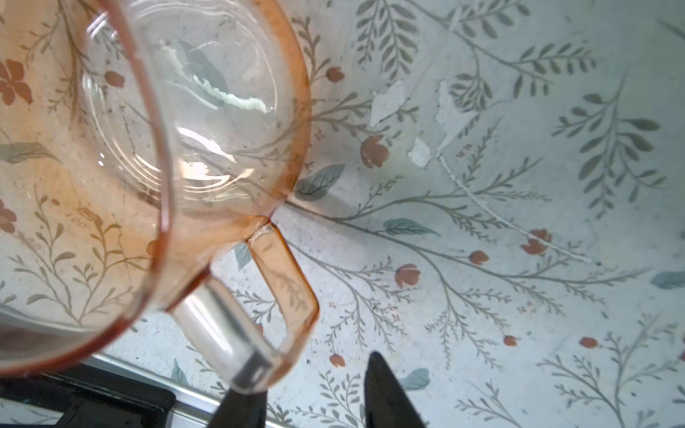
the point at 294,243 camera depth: 14 centimetres
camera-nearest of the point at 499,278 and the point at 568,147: The point at 568,147
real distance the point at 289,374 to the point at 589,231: 16 centimetres
